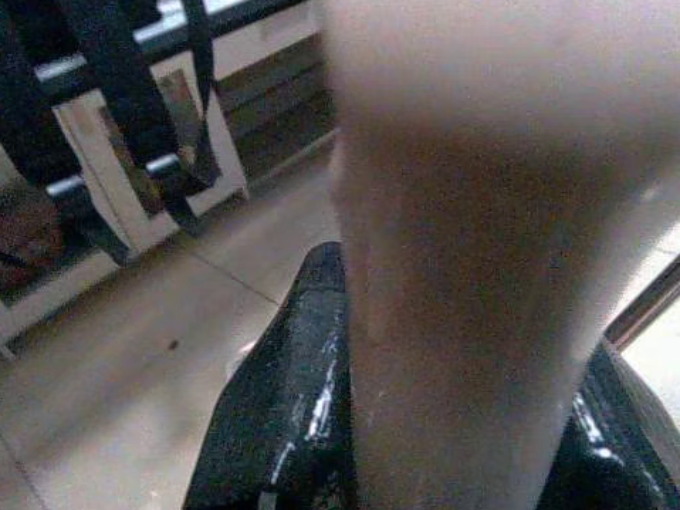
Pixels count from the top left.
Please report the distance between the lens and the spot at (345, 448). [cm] I'd say 5.9 cm.
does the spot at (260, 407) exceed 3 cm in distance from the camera yes
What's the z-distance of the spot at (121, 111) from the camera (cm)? The spot at (121, 111) sits about 46.5 cm away.
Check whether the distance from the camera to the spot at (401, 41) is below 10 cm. yes
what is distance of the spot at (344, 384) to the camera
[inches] 2.4 in.
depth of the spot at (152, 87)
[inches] Roughly 18.5 in from the viewpoint.
